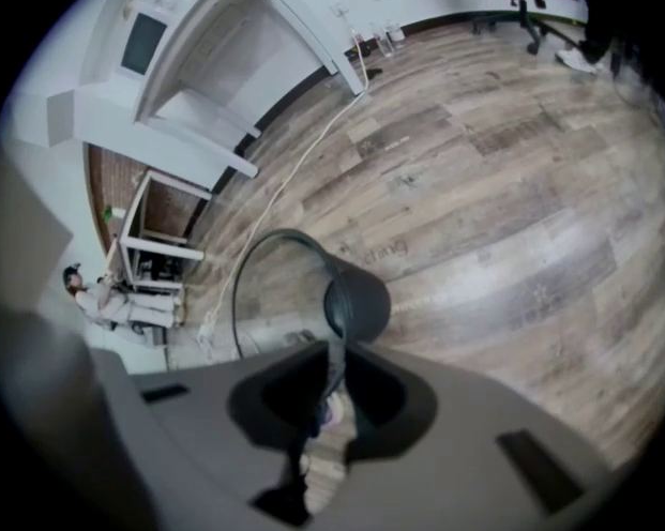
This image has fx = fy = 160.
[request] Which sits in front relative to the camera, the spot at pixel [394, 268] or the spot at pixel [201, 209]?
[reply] the spot at pixel [394, 268]
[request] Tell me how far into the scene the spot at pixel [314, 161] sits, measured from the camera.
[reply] about 59.6 centimeters
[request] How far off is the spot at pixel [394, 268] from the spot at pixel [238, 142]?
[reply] about 154.2 centimeters
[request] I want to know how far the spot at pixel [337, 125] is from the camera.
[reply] about 55.6 centimeters
